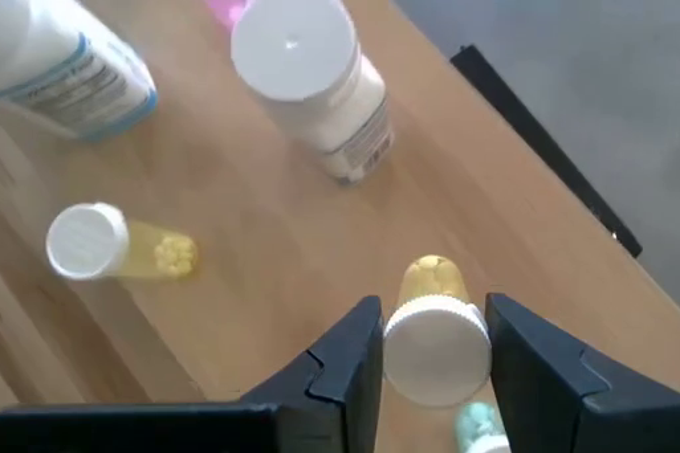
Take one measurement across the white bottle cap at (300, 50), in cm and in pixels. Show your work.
Real size ≈ 3.9 cm
Edges: (231, 50), (357, 50)
Size in the image = 357 - 231 = 126 px
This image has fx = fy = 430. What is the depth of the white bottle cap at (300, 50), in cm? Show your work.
Distance from the camera = focal length * real size / size in the image = 430 * 3.9 / 126 = 13.3 cm
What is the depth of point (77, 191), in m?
0.216
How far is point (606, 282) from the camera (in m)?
0.200
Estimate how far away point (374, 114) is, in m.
0.162
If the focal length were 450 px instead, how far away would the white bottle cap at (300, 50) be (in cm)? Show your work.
Distance from the camera = focal length * real size / size in the image = 450 * 3.9 / 126 = 13.9 cm
